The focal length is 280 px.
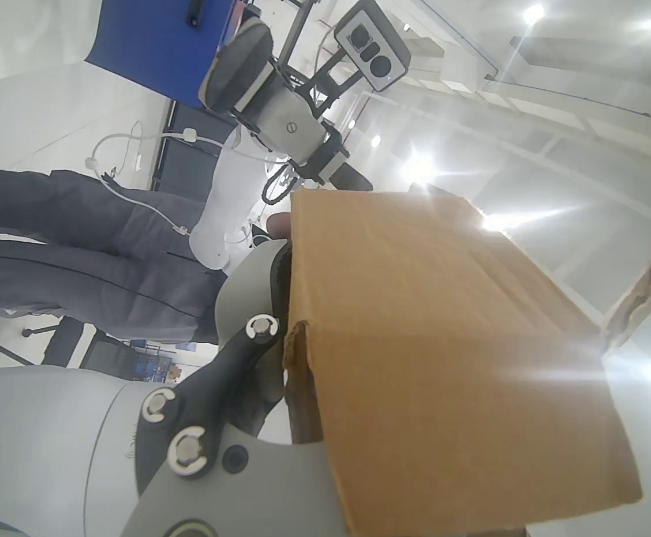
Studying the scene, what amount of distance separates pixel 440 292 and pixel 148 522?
83 millimetres

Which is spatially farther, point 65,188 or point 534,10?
point 534,10

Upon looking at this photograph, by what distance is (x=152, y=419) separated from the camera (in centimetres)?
6.3

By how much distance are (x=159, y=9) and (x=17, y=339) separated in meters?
2.04

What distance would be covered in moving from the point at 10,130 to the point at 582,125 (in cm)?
594.0

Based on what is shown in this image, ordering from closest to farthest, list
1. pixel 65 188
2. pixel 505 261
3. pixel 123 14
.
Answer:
pixel 505 261 < pixel 123 14 < pixel 65 188

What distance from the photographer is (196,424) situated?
6.1cm

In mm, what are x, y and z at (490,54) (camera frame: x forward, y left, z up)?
(4756, -2865, 3690)

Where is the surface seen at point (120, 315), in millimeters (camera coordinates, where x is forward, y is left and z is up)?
(659, 531, -122)

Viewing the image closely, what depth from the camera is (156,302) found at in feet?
2.29

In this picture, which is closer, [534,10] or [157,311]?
[157,311]

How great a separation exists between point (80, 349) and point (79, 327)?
294 mm

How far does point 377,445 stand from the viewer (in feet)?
0.18

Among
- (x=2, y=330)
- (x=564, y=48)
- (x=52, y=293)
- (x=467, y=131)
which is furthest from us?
(x=467, y=131)

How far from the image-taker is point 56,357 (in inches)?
53.17

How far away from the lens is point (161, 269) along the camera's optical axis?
2.318 ft

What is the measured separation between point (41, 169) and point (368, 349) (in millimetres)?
2181

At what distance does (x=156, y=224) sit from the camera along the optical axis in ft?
2.37

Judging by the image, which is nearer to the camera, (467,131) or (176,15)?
(176,15)

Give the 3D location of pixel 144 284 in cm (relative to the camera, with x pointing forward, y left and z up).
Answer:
(68.6, 48.1, -4.2)

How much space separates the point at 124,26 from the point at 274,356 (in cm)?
63.5

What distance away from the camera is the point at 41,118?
1.22 metres

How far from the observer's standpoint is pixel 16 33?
0.22 metres
